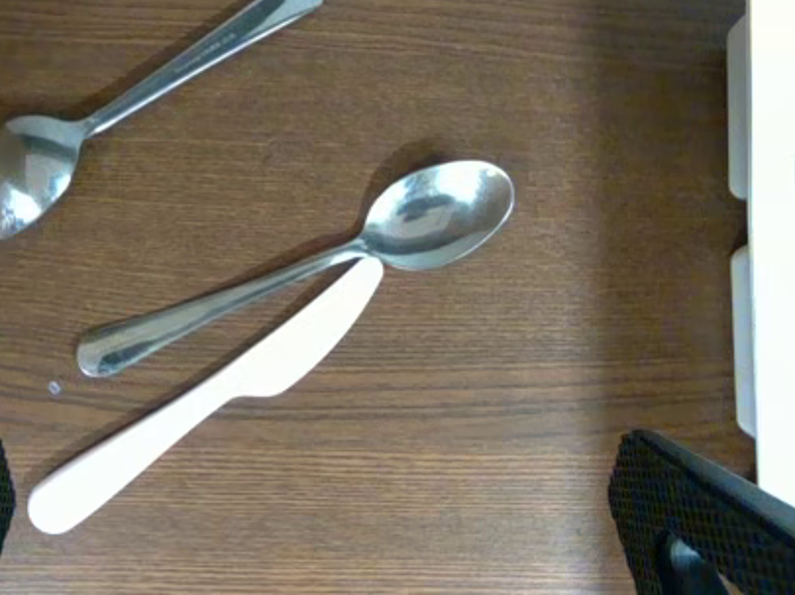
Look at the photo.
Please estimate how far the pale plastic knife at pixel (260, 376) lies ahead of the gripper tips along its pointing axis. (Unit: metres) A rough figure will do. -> 0.15 metres.
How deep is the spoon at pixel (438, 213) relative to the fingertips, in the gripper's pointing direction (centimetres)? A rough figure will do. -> 18 centimetres.
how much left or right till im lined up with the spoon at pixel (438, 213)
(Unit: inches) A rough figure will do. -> 2 inches right.
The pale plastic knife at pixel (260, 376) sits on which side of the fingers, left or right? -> Left.
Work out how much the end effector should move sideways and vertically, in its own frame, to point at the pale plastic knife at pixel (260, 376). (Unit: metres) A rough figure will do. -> 0.02 metres left, then 0.10 metres down.
